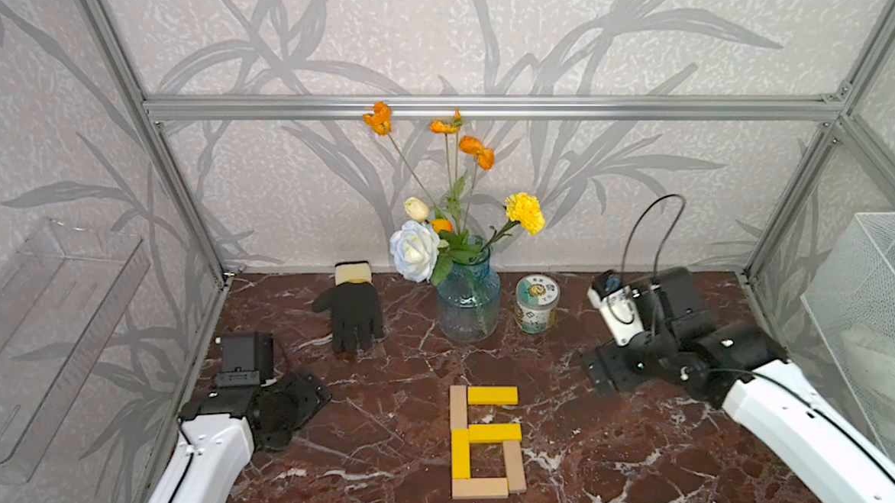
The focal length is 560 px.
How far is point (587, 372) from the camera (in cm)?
72.5
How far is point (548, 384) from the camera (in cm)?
105.2
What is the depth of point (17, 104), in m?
0.724
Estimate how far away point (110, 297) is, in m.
0.706
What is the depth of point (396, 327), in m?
1.141
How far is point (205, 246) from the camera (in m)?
1.192
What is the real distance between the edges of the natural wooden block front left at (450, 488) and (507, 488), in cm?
9.2
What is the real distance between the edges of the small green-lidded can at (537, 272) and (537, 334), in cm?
12.2
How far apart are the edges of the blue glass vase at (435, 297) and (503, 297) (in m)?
0.127
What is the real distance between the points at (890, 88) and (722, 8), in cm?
30.3
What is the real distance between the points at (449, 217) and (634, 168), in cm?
38.8
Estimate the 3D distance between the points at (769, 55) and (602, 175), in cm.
32.7
